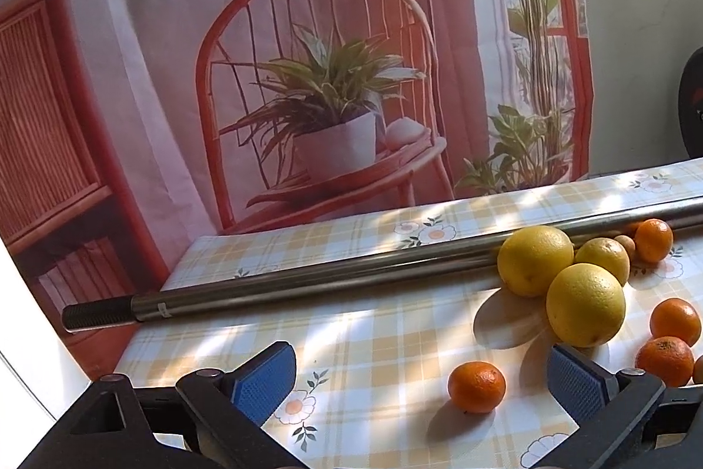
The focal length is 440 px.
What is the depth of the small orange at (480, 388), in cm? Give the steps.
Physical span ≈ 3.5 cm
Edge pixels: (447, 388), (506, 388)
Apparent span = 506 - 447 = 59 px
Distance from the camera = focal length × physical span / apparent span = 440 × 3.5 / 59 = 26.1 cm
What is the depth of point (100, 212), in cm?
45.3
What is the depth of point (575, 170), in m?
1.054
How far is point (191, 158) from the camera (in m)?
0.522
